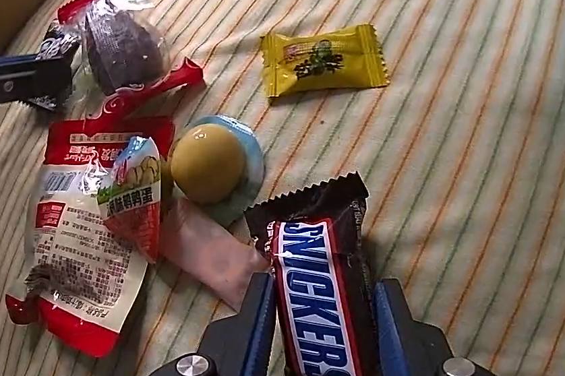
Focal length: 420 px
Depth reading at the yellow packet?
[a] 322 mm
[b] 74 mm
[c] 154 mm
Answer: c
